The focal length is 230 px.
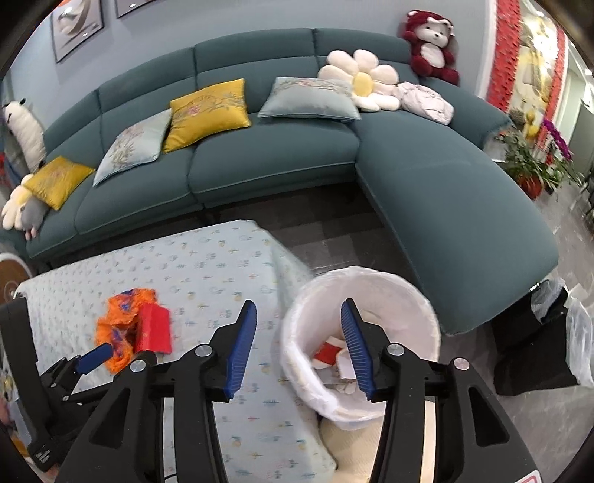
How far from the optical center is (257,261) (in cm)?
44.7

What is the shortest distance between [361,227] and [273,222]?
421mm

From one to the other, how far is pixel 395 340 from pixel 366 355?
418 millimetres

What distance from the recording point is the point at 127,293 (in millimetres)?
396

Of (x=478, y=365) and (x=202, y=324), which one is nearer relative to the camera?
(x=202, y=324)

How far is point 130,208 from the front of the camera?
786mm

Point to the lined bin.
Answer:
(360, 297)

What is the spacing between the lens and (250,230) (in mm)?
501

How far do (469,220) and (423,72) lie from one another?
1.286 meters

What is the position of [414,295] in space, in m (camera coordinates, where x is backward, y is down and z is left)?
(-0.356, 0.079, -0.199)

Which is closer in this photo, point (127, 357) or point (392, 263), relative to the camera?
point (127, 357)

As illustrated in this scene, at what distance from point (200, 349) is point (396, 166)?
794mm

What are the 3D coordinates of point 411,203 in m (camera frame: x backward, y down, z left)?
(-0.607, -0.135, -0.329)

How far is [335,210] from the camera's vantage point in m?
1.147

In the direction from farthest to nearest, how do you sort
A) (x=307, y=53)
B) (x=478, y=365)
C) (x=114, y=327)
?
(x=307, y=53) > (x=478, y=365) > (x=114, y=327)

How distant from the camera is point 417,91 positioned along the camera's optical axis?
3.312 ft

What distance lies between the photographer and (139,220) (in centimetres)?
84.5

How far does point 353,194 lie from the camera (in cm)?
121.4
